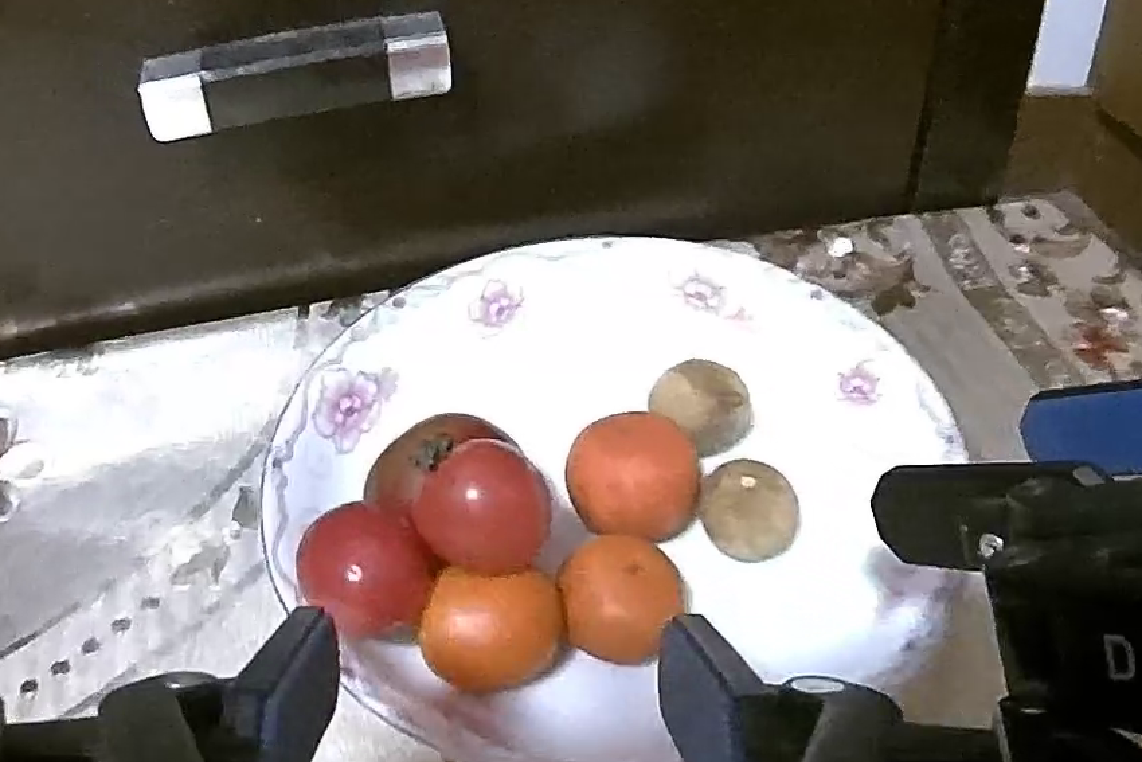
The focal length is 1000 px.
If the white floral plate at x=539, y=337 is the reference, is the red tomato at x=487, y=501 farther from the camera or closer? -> closer
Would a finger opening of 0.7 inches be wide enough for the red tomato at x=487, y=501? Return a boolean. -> false
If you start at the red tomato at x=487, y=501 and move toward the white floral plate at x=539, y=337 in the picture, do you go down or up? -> up
